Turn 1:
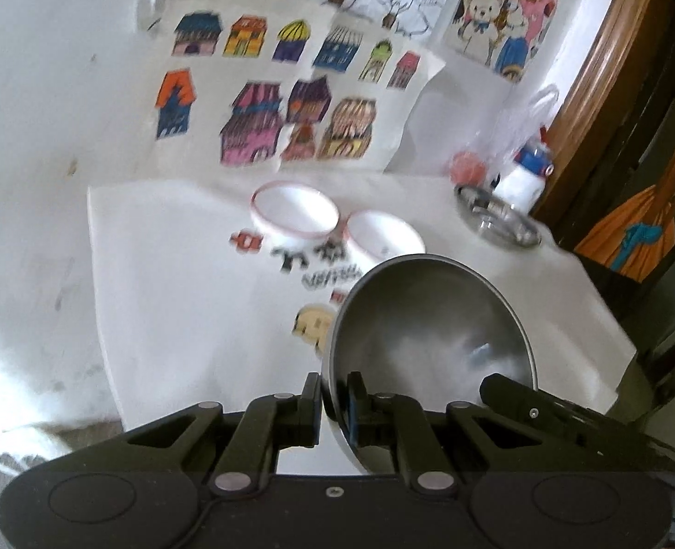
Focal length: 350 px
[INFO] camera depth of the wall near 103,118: 0.274m
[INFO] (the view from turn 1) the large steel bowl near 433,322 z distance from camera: 0.181m
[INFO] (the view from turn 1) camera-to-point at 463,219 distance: 0.523m
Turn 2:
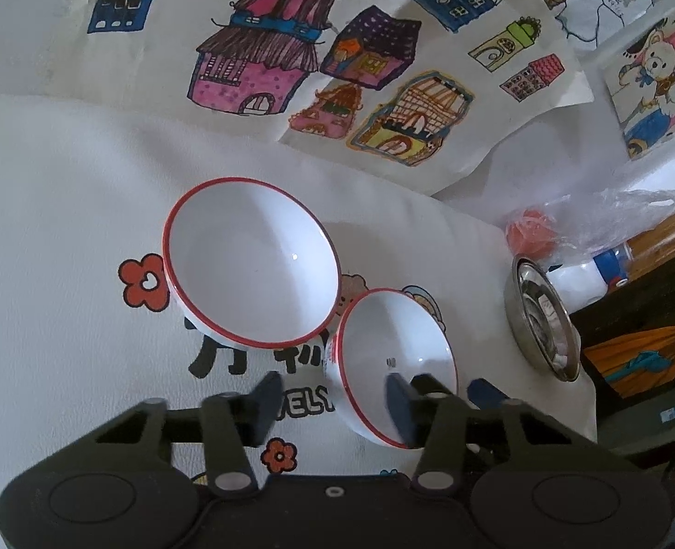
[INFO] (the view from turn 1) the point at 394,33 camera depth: 0.370m
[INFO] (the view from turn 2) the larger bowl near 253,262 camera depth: 0.178m
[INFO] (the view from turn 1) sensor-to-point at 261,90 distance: 0.357m
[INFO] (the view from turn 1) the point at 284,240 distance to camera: 0.312m
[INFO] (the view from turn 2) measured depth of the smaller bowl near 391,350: 0.194m
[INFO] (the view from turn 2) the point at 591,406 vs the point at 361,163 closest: The point at 361,163
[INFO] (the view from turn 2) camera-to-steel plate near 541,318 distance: 0.393m
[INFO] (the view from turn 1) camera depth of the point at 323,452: 0.212m
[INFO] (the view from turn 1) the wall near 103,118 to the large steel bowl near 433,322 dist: 0.365m
